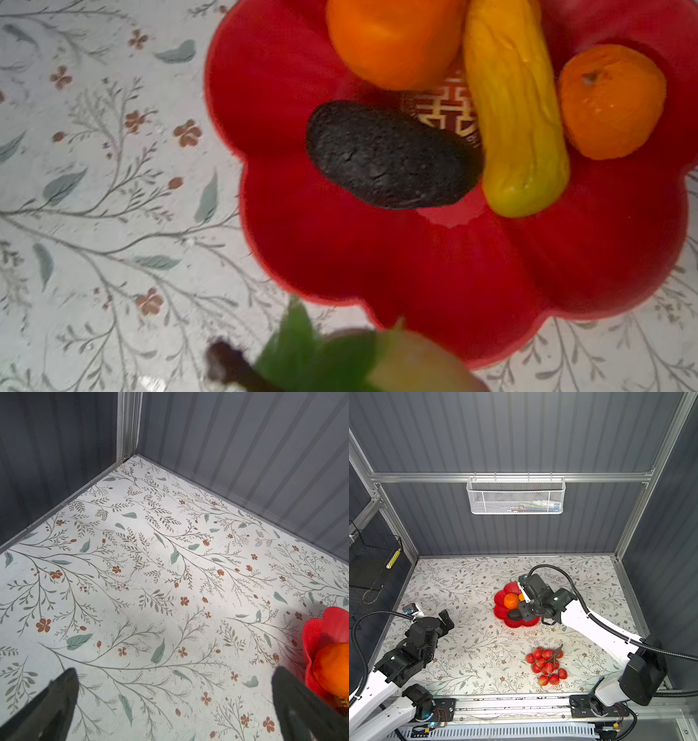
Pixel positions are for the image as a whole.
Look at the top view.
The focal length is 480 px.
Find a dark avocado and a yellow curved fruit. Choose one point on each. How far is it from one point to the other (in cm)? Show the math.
Dark avocado: pixel (390, 165), depth: about 23.6 cm
Yellow curved fruit: pixel (513, 94), depth: about 23.9 cm
Difference in the image plane: about 7.0 cm
Depth difference = 23.9 - 23.6 = 0.3 cm
Straight-line distance = sqrt(difference in the image plane^2 + depth difference^2) = sqrt(7.0^2 + 0.3^2) = 7.0 cm
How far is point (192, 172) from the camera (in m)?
0.292
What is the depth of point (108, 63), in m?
0.306
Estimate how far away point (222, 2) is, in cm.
30.6
